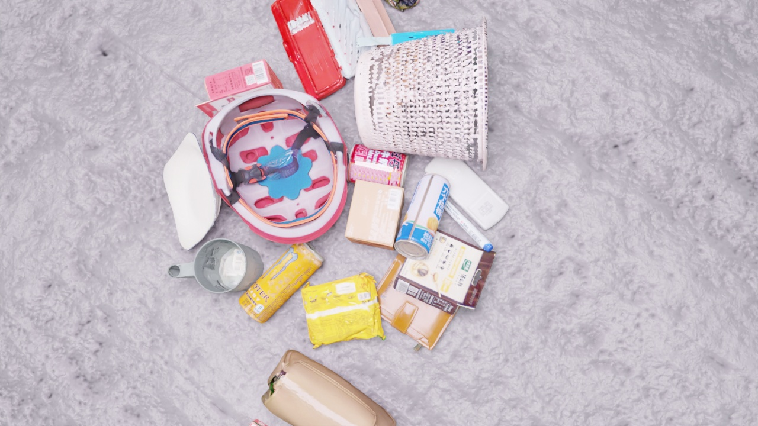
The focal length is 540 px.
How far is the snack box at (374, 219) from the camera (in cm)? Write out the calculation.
Edges: (381, 183), (369, 245)
Actual span ≈ 10.1 cm
Apparent span = √((381 - 369)² + (245 - 183)²) = 63 px
Depth = focal length · actual span / apparent span = 540 · 10.1 / 63 = 86.6 cm
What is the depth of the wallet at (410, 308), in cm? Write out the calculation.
Edges: (381, 279), (448, 325)
Actual span ≈ 13.1 cm
Apparent span = √((448 - 381)² + (325 - 279)²) = 81 px
Depth = focal length · actual span / apparent span = 540 · 13.1 / 81 = 87.3 cm
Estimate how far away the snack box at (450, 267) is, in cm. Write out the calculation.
Edges: (404, 259), (481, 290)
Actual span ≈ 13.0 cm
Apparent span = √((481 - 404)² + (290 - 259)²) = 83 px
Depth = focal length · actual span / apparent span = 540 · 13.0 / 83 = 84.6 cm
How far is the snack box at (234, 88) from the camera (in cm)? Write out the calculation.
Edges: (196, 105), (275, 73)
Actual span ≈ 14.2 cm
Apparent span = √((275 - 196)² + (105 - 73)²) = 85 px
Depth = focal length · actual span / apparent span = 540 · 14.2 / 85 = 90.2 cm
